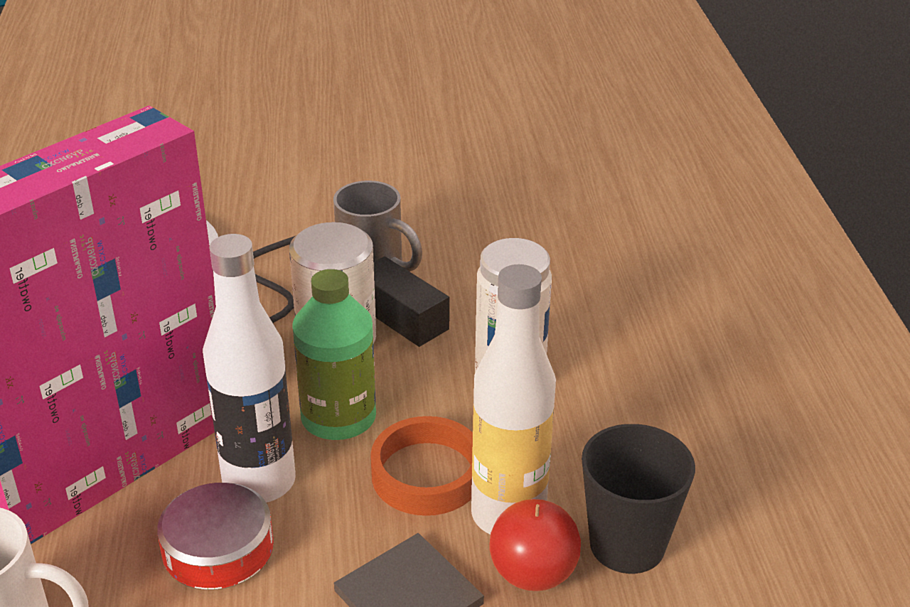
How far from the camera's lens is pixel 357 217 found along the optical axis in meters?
1.198

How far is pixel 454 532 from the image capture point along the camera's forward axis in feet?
3.225

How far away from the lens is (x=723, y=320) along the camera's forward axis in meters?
1.203

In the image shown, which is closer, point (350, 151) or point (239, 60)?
point (350, 151)

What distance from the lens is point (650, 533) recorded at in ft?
3.003

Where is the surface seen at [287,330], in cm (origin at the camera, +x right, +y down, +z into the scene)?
(-15.9, 2.6, 118.5)

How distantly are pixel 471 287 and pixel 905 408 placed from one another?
1.376 feet

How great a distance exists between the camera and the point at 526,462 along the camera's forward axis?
931 mm

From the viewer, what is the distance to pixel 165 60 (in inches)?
64.46

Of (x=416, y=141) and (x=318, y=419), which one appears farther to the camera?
(x=416, y=141)

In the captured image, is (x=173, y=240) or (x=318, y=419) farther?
(x=318, y=419)

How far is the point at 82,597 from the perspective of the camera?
850mm

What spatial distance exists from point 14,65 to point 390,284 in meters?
0.739

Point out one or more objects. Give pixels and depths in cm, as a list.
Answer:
- bottle (247,377): 92.7 cm

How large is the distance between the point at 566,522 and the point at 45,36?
1.130m

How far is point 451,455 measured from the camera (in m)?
1.052

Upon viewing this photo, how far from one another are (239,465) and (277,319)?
0.240 m

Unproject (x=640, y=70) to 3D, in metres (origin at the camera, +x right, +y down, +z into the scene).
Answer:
(0.242, -0.304, 1.626)
